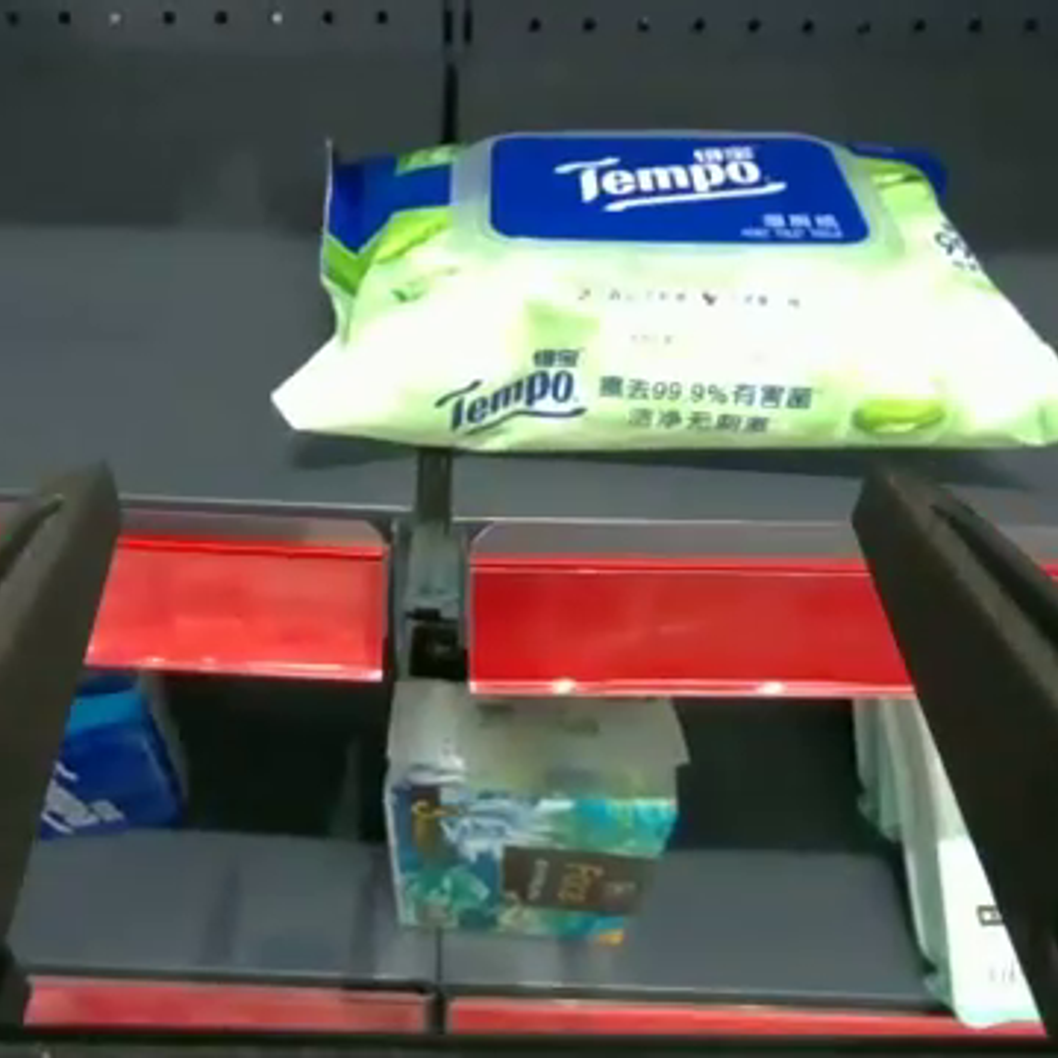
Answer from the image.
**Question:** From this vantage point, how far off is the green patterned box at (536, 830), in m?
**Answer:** Estimated at 0.456m.

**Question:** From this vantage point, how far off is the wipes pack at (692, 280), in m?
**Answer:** Estimated at 0.234m.

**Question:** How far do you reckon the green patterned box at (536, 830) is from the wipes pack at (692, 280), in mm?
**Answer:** About 302mm apart.

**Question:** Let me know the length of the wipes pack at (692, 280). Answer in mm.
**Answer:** My estimate is 173mm.

